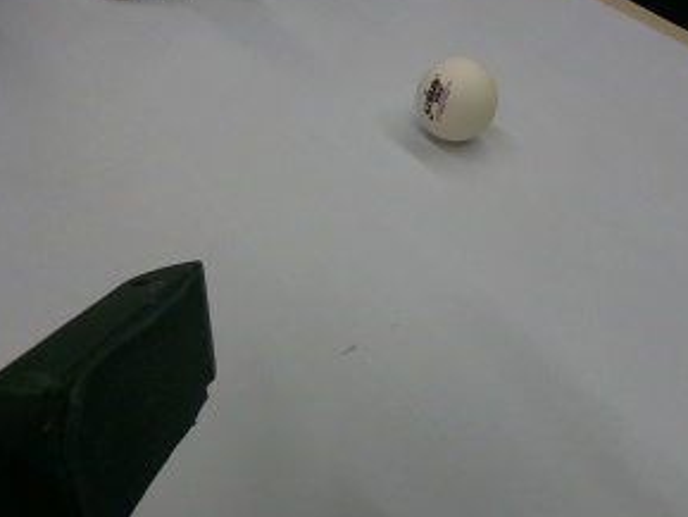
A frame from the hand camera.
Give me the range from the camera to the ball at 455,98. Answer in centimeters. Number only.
23.6
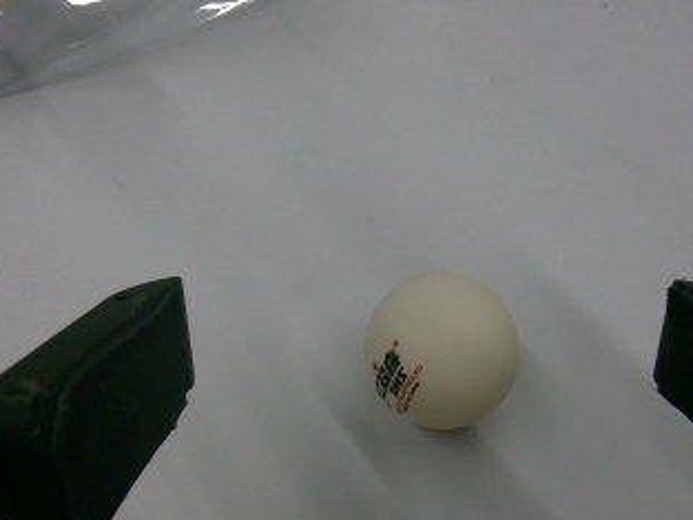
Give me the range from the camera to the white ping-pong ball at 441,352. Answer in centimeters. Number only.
10.8
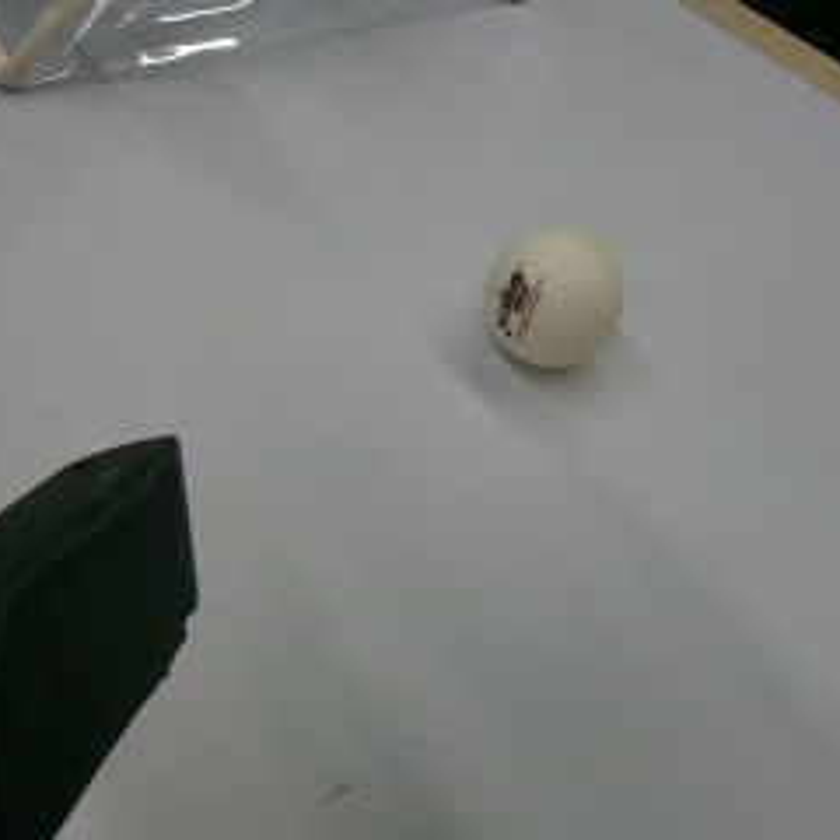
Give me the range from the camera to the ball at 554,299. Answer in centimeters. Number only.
20.2
